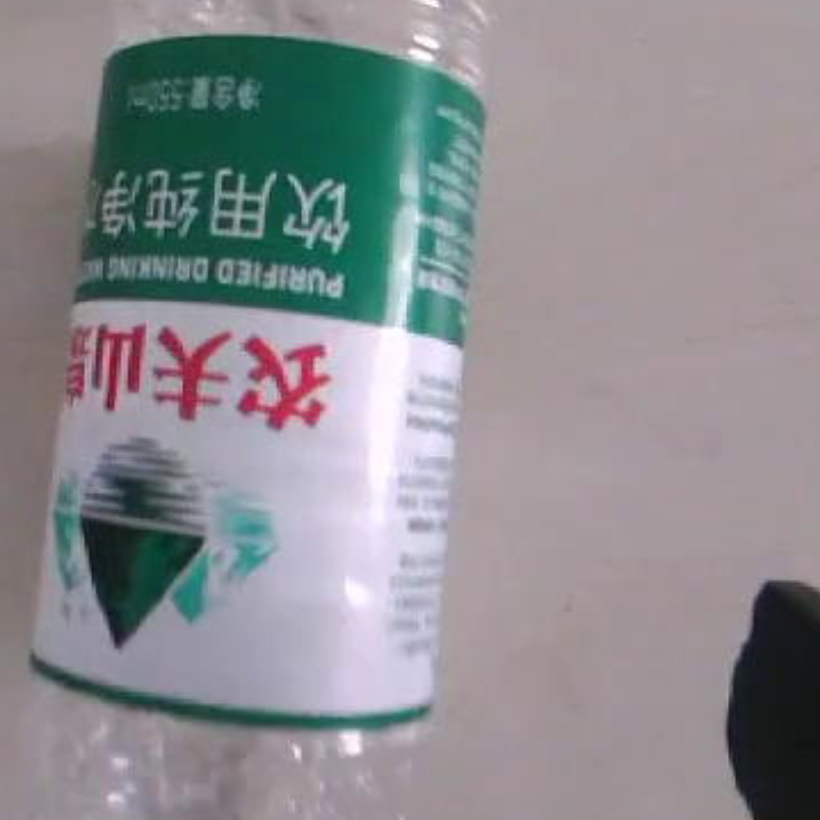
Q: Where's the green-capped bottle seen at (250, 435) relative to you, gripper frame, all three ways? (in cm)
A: left by 0.3, then up by 1.1, then forward by 3.5
